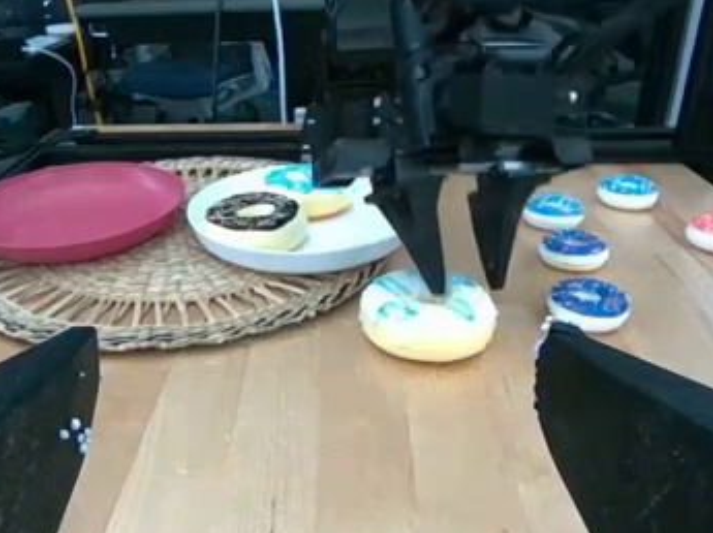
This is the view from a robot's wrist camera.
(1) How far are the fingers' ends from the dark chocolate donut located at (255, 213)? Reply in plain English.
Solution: Straight-line range from the fingertips to the dark chocolate donut located at (255, 213): 42.5 centimeters.
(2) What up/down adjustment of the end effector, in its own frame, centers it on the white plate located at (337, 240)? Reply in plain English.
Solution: The gripper's vertical error to the white plate located at (337, 240), expressed in its own frame, is 11.6 centimeters down.
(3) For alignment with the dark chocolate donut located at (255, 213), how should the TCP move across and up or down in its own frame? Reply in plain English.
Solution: The alignment correction needed for the dark chocolate donut located at (255, 213) in the gripper frame is 1.6 centimeters left and 10.5 centimeters down.
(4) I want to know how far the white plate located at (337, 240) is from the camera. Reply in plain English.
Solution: The camera sees the white plate located at (337, 240) at a depth of 50.6 centimeters.
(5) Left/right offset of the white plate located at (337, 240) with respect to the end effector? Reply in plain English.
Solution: Compared with the fingertips, the white plate located at (337, 240) sits off to the side by 4.7 centimeters right.
